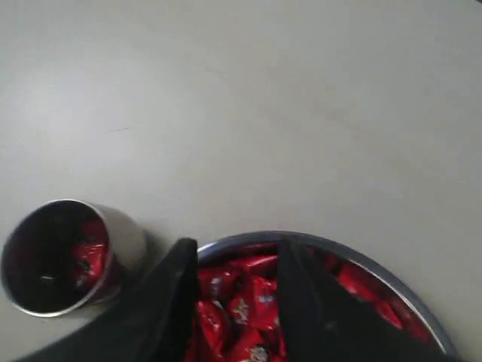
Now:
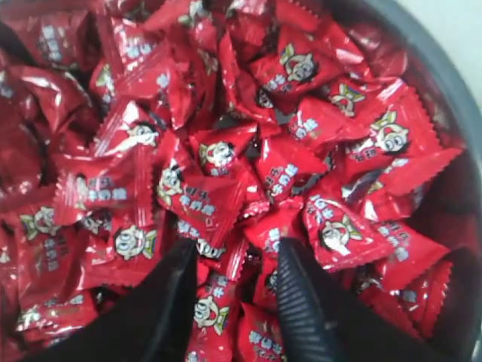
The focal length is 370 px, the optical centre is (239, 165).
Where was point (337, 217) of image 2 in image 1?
out of view
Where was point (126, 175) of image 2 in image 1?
out of view
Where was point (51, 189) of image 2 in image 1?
out of view
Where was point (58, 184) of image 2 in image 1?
out of view
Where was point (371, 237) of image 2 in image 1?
out of view
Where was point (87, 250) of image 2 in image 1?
out of view
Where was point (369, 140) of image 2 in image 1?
out of view
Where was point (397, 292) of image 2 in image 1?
out of view
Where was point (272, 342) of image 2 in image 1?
out of view
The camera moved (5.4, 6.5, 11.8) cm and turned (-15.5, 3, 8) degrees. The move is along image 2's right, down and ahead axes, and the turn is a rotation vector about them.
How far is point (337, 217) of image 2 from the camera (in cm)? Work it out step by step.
Match in image 1: out of view, so can't triangulate
Depth by eye ≈ 14.7 cm
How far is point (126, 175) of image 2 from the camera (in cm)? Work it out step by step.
Match in image 1: out of view, so can't triangulate
Depth by eye ≈ 13.7 cm
